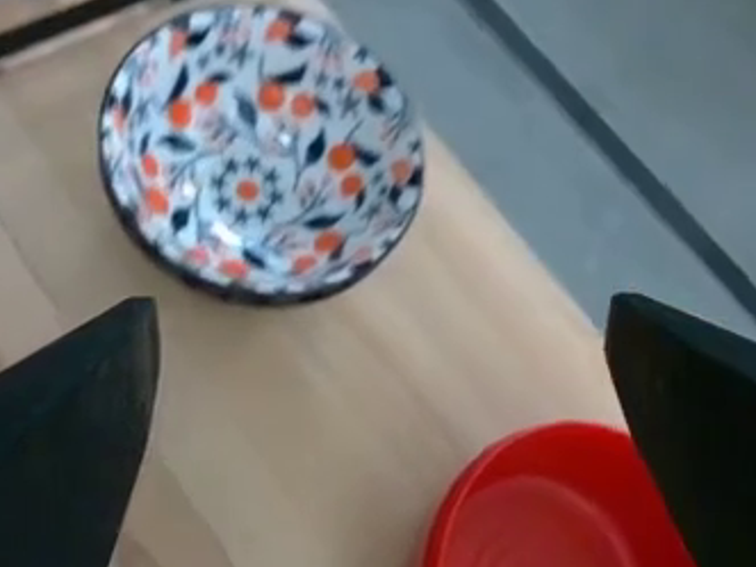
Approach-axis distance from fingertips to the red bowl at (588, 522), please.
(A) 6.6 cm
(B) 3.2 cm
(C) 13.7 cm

C

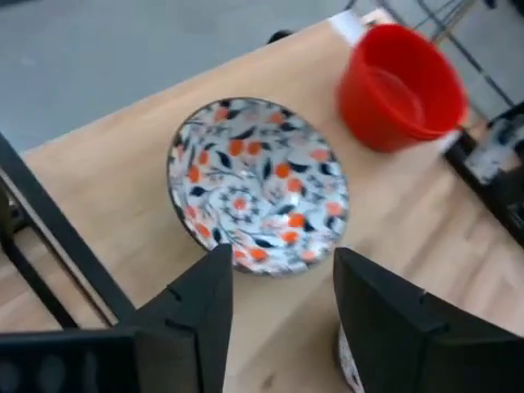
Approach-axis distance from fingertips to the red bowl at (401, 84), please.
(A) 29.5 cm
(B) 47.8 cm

A

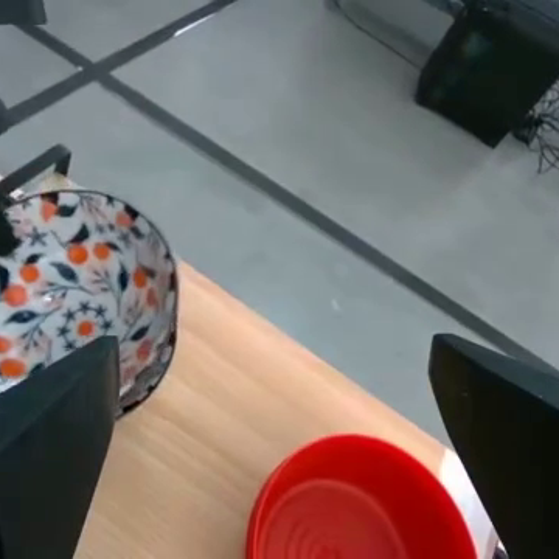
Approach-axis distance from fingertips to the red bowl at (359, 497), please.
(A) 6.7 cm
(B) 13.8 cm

B

